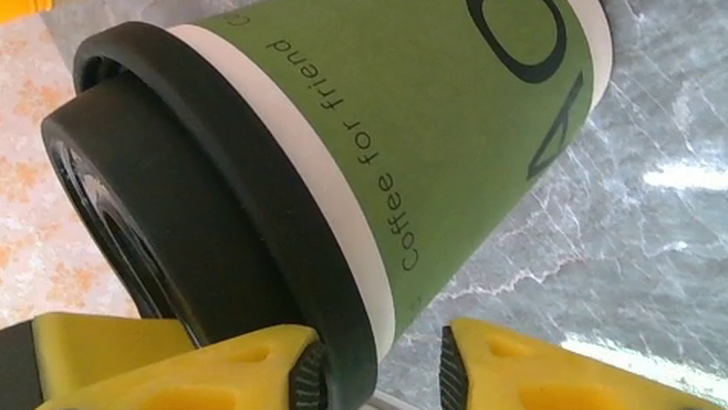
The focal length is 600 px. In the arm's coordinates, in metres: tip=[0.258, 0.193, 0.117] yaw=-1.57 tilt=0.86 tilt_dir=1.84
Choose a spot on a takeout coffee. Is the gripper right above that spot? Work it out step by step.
Takeout coffee: pixel (399, 109)
Going straight down, the gripper lands at: (378, 343)
Gap right in the picture ≈ -0.021 m (measured parallel to the ground, though from here the point appears right of the landing spot)
Gap up in the picture ≈ 0.022 m
Picture right, in the arm's axes = (cos(yaw), sin(yaw)) = (cos(-1.57), sin(-1.57)) = (0.001, -1.000)
Picture up, in the arm's axes = (-sin(yaw), cos(yaw)) = (1.000, 0.001)
Move = gap right * picture right + gap up * picture up = -0.021 * (0.001, -1.000) + 0.022 * (1.000, 0.001) = (0.022, 0.021) m
Target = tip + move = (0.258, 0.193) + (0.022, 0.021) = (0.280, 0.214) m
Distance to move = sqrt(0.022^2 + 0.021^2) = 0.030 m
Lined up (within 0.02 m)? 0.030 >= 0.02, so no
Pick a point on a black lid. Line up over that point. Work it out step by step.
Black lid: pixel (187, 201)
Going straight down, the gripper lands at: (378, 343)
Gap right in the picture ≈ -0.026 m
Gap up in the picture ≈ 0.021 m
Picture right, in the arm's axes = (cos(yaw), sin(yaw)) = (cos(-1.57), sin(-1.57)) = (0.001, -1.000)
Picture up, in the arm's axes = (-sin(yaw), cos(yaw)) = (1.000, 0.001)
Move = gap right * picture right + gap up * picture up = -0.026 * (0.001, -1.000) + 0.021 * (1.000, 0.001) = (0.021, 0.026) m
Target = tip + move = (0.258, 0.193) + (0.021, 0.026) = (0.279, 0.219) m
Distance to move = sqrt(0.021^2 + 0.026^2) = 0.033 m
Lined up already (within 0.02 m)? 0.033 >= 0.02, so no
